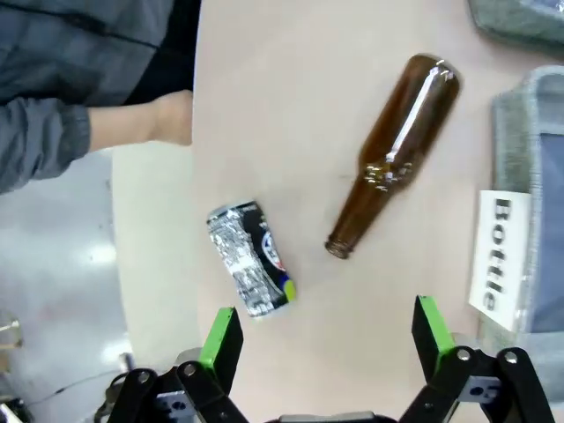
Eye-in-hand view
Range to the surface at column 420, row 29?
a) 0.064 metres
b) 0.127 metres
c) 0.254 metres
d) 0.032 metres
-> c) 0.254 metres
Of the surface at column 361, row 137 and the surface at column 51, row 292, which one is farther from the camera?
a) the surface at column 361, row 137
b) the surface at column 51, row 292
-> b) the surface at column 51, row 292
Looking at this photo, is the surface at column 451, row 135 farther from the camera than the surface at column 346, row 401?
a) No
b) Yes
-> a) No
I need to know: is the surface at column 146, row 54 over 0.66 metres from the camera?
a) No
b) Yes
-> a) No
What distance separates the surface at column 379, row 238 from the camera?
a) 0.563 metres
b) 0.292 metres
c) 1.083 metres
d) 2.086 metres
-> b) 0.292 metres
